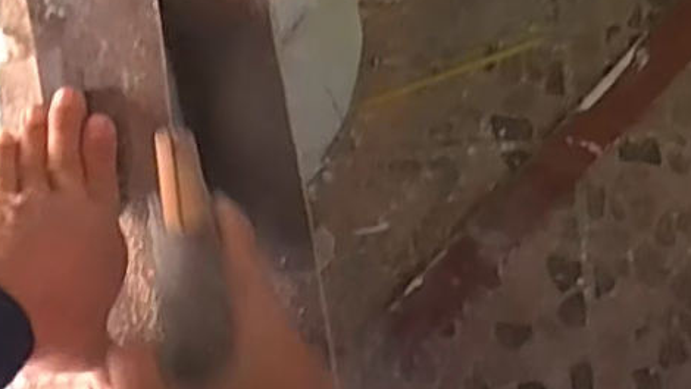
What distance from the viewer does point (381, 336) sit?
0.973 metres

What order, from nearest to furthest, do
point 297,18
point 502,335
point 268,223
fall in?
point 268,223, point 297,18, point 502,335

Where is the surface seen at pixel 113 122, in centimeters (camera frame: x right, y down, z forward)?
(-13.8, -4.3, 52.8)

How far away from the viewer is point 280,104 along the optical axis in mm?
513

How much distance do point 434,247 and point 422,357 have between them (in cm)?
12.3

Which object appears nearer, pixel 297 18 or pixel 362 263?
pixel 297 18

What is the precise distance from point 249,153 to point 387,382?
1.715 feet

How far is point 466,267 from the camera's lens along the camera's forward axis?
96.6 cm

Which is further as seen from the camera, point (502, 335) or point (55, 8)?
point (502, 335)

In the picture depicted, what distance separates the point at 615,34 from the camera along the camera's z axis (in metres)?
0.964

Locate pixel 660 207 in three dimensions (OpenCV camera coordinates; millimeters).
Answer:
(346, 15, 943)

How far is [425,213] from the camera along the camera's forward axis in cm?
98.2

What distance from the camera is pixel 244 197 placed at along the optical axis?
512 millimetres

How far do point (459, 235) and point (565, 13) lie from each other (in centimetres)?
27.9

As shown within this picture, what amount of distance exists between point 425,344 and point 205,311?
662 millimetres

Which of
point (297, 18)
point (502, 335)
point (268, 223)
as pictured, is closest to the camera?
point (268, 223)

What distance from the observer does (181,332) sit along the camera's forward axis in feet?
1.072

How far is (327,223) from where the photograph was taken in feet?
3.268

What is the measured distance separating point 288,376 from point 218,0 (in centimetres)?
27.8

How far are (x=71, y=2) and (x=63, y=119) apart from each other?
0.247 feet

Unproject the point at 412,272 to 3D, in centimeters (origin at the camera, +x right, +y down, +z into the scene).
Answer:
(7.5, 8.7, 97.3)

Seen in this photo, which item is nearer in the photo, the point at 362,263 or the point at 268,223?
the point at 268,223

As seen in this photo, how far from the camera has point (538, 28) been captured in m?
0.979
